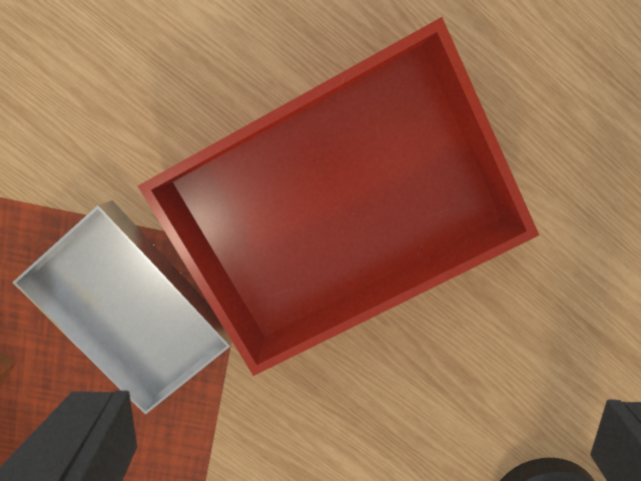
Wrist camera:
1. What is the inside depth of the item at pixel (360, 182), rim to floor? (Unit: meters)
0.046
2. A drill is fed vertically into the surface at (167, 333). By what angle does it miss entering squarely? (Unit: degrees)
0
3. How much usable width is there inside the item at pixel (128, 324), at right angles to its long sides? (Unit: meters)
0.081
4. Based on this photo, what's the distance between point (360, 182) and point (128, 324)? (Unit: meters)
0.202
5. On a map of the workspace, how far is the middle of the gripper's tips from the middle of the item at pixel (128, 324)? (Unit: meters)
0.167
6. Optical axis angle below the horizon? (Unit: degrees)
77
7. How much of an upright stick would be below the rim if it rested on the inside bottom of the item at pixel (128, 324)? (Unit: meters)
0.022
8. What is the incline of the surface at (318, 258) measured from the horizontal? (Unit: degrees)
0
